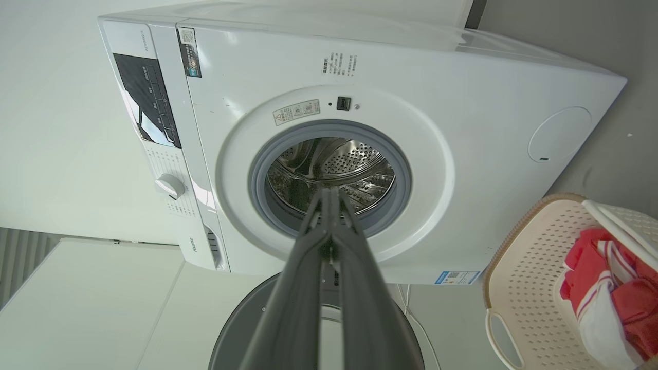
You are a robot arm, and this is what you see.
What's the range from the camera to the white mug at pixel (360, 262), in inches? I'd need a view that shows the white mug, and this one doesn't.
So how far is the grey disc at pixel (242, 329) from point (52, 344), in inches? 45.2in
